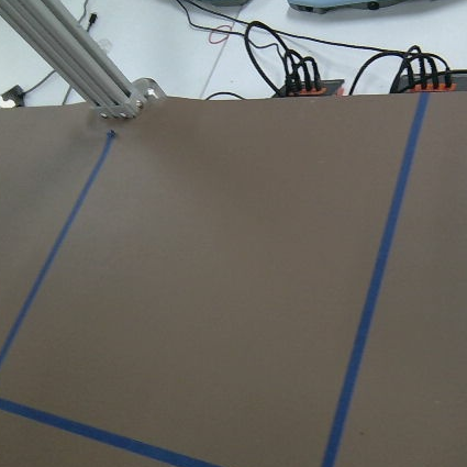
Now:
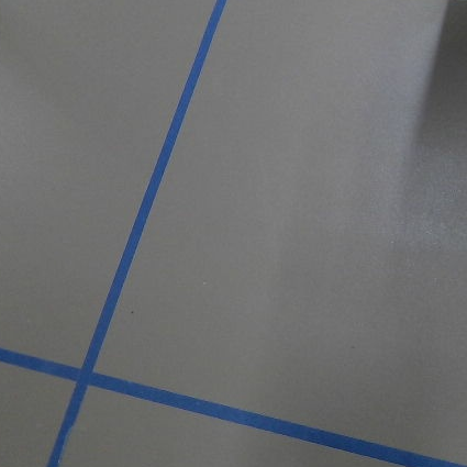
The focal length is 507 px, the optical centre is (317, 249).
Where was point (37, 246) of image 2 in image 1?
[260, 362]
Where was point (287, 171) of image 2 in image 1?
out of view
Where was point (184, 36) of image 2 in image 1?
[385, 153]
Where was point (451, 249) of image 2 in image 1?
out of view
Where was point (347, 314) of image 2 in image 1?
out of view
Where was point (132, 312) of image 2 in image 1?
[361, 434]
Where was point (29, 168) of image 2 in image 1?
[247, 285]
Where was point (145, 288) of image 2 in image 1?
[373, 407]
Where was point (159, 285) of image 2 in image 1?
[388, 404]
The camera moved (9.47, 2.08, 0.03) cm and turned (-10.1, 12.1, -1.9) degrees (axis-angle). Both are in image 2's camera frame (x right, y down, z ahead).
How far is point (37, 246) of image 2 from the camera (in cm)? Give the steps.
Match in image 1: (260, 362)
Lens distortion: small
With the camera's turn undone = (260, 362) rotated by (10.1, -12.1, 1.9) degrees = (147, 270)
Parallax in x = 147 − 37 = 110 px
Pixels from centre = 147 − 317 = -170 px
Depth = (focal length × move right − pixels from centre × move ahead) / parallax = (507 × 9.47 − (-170) × 0.03) / 110 = (4801.29 − (-5.1)) / 110 = 4806.39 / 110 = 43.7 cm
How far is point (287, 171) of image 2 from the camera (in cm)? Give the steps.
Match in image 1: out of view, so can't triangulate
Estimated depth ≈ 43.3 cm
